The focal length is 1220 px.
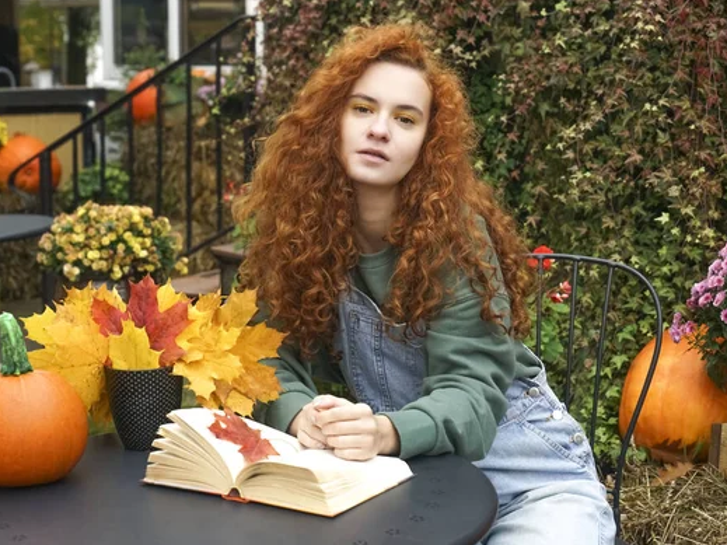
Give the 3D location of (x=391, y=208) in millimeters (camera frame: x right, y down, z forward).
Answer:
(50, -115, 2180)

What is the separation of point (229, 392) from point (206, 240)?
14.1 feet

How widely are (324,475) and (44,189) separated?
16.6 feet

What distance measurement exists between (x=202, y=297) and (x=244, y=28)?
4.30 metres

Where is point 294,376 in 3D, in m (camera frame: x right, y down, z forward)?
(-0.12, 0.18, 2.17)

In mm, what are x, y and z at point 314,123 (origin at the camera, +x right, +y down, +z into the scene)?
(-89, -269, 2215)

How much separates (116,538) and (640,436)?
267 centimetres

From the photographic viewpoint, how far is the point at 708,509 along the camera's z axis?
342 centimetres

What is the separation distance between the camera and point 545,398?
2229 mm

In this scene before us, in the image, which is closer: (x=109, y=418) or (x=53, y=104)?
(x=109, y=418)

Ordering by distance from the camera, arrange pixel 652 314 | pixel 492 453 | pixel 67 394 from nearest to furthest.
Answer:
1. pixel 67 394
2. pixel 492 453
3. pixel 652 314

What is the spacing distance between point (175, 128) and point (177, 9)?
5.05 ft

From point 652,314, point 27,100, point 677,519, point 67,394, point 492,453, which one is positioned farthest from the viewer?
point 27,100

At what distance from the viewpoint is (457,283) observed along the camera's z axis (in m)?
2.08

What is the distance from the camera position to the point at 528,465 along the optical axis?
7.08 ft

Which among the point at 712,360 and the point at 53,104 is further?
the point at 53,104

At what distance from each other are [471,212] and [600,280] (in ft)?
6.99

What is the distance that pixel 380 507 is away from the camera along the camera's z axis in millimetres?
1672

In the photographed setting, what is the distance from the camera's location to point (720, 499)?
347 centimetres

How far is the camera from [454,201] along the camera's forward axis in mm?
2158

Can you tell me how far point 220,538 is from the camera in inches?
61.0

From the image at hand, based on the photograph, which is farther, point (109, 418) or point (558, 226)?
point (558, 226)

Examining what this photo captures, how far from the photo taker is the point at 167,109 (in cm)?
756
